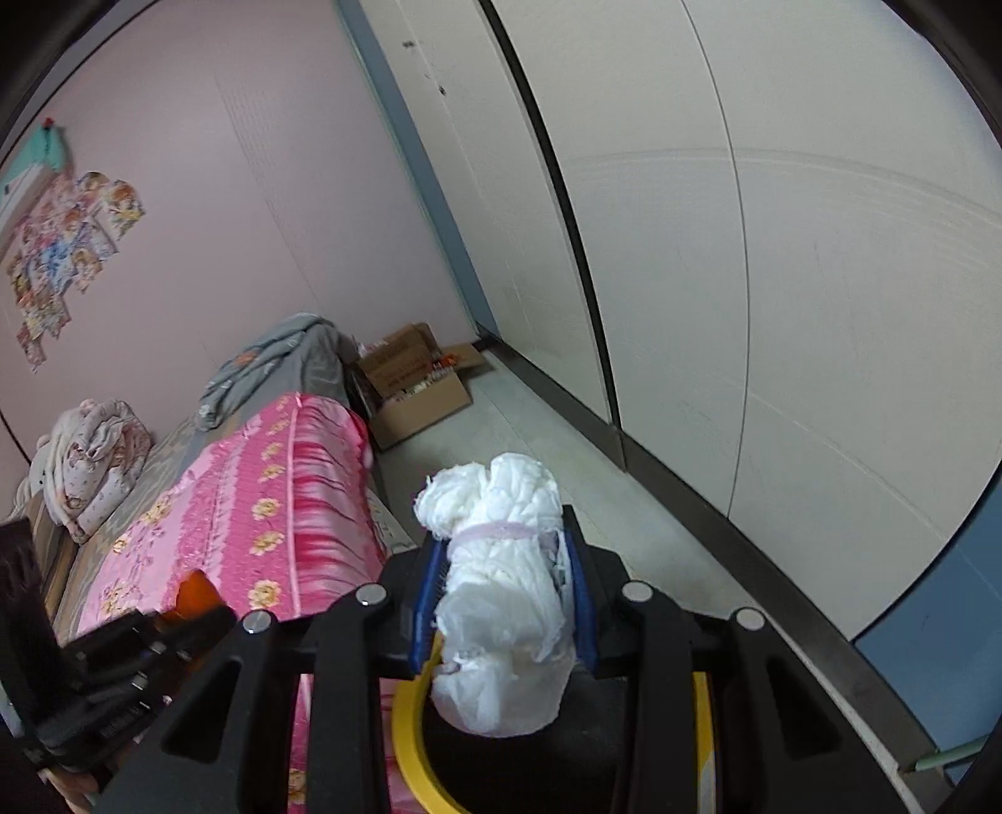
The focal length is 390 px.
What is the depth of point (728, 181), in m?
0.30
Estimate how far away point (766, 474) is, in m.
0.48
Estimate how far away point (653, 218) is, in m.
0.45
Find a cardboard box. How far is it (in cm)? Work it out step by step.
Position in the image: (401, 363)
Endpoints: (394, 333), (440, 419)
Apparent size = √((440 - 394)² + (419 - 333)²) = 98 px
Actual size ≈ 40.4 cm
Distance = focal length · actual size / apparent size = 390 · 40.4 / 98 = 160.8 cm
